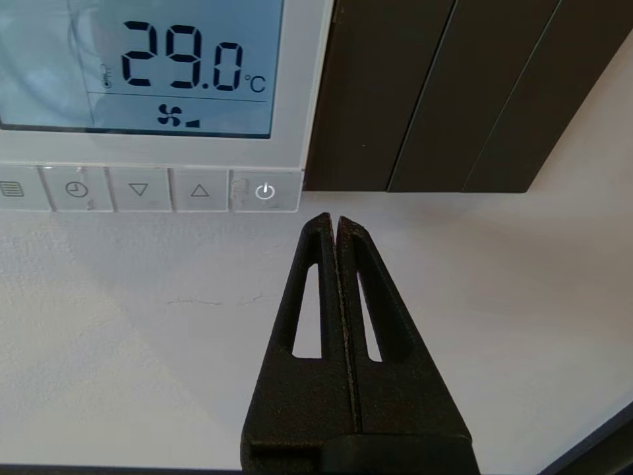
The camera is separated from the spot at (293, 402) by 0.073 m.
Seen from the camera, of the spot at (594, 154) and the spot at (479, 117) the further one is the spot at (594, 154).
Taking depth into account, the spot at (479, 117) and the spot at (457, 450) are 0.096 m apart.
